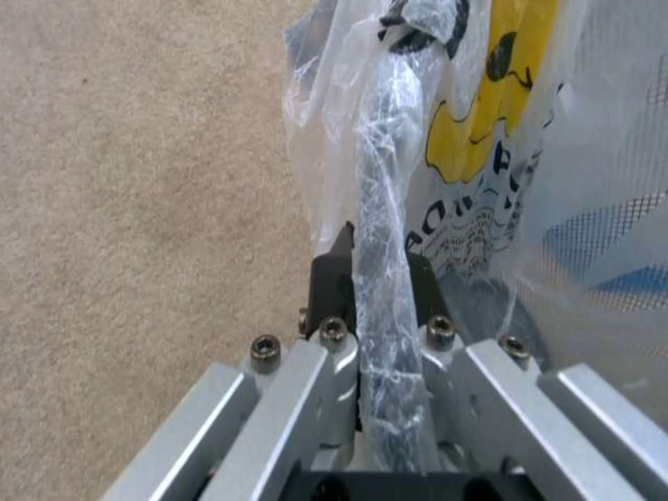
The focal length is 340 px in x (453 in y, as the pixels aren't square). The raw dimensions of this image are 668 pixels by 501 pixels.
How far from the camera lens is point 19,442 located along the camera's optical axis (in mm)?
285

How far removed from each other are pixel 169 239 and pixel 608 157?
352 millimetres

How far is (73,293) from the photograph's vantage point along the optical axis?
0.322 metres

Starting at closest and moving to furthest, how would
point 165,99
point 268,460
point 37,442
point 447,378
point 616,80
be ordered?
point 268,460 < point 447,378 < point 616,80 < point 37,442 < point 165,99

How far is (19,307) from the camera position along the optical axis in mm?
317

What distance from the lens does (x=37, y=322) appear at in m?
0.313

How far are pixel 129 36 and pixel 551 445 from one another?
1.659 feet

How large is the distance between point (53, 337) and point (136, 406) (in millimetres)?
95

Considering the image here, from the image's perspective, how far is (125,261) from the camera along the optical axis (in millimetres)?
333

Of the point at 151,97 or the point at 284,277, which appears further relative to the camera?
the point at 151,97

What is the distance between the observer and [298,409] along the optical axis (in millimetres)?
73

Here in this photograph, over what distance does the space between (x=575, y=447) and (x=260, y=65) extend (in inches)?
16.27

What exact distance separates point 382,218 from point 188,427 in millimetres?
66

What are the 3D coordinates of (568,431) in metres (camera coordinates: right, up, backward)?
(0.046, -0.026, -0.066)

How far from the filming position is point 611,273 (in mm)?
199

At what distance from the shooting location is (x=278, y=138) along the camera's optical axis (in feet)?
1.247

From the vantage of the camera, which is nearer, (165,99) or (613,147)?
(613,147)

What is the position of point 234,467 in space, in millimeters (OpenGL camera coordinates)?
(-18, -30, -62)

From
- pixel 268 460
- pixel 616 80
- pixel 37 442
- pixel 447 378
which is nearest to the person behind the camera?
pixel 268 460

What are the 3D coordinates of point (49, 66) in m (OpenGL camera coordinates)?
(-0.336, 0.165, -0.396)

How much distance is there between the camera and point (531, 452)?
0.066 meters

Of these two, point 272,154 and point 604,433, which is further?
point 272,154

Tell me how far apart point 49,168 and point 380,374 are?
1.388ft
